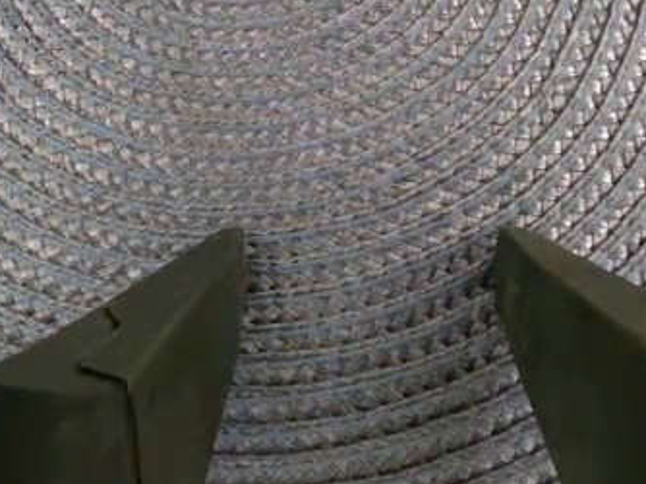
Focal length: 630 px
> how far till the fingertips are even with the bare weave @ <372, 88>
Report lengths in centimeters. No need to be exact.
2cm ahead.
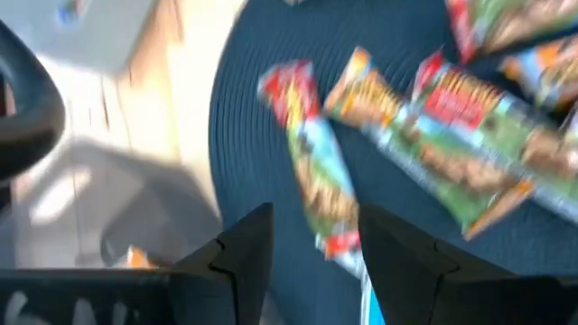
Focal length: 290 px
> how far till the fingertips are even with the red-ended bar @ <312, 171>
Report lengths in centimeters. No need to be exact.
7cm ahead.
